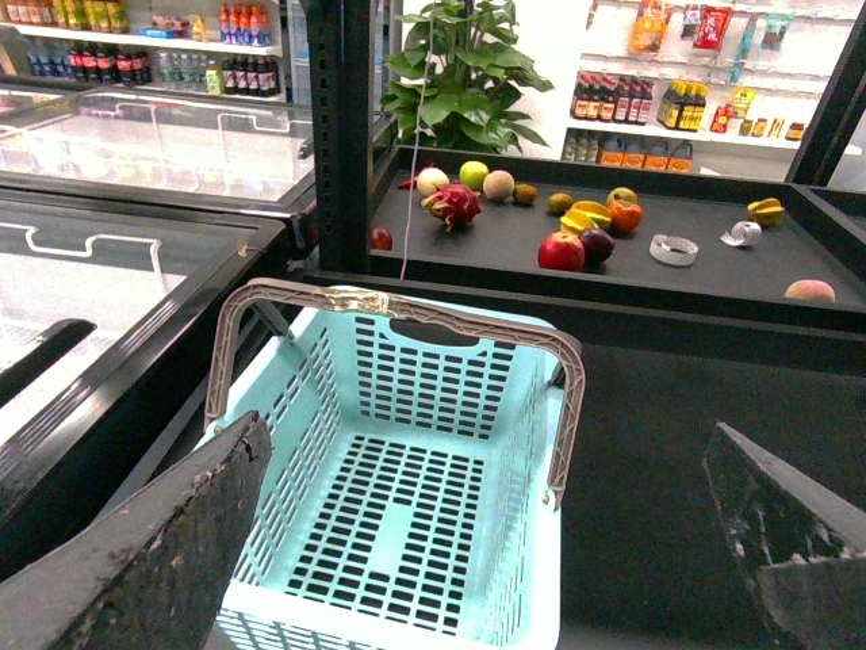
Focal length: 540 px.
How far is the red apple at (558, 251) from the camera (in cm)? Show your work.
Real span ~ 9.1 cm
Opposite edges: (539, 251), (583, 251)
Span in the image = 583 - 539 = 44 px
Depth = focal length * real span / span in the image = 540 * 9.1 / 44 = 111.7 cm
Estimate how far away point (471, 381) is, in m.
0.659
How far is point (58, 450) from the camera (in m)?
0.461
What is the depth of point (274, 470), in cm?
53.4
